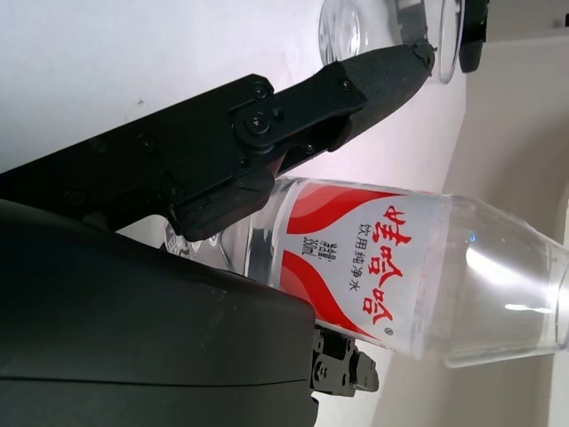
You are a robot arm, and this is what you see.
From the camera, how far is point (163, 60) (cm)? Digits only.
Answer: 14.2
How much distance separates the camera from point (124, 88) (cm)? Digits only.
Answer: 13.0
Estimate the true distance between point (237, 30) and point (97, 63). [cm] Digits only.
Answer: 7.8
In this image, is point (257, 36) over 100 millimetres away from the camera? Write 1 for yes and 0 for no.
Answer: 1
